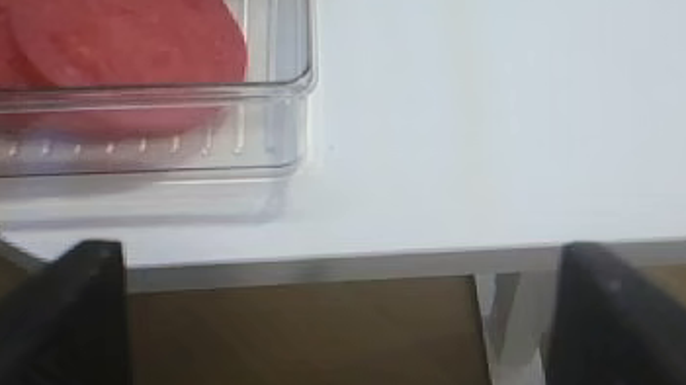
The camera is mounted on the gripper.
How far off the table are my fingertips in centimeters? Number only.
15.8
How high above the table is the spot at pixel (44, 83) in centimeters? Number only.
4.1
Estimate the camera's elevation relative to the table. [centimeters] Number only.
27.1
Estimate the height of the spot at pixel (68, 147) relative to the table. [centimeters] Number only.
1.6
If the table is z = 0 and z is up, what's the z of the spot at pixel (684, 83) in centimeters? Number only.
0.0
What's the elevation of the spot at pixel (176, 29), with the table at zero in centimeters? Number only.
2.1
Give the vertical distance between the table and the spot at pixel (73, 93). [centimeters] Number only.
4.9
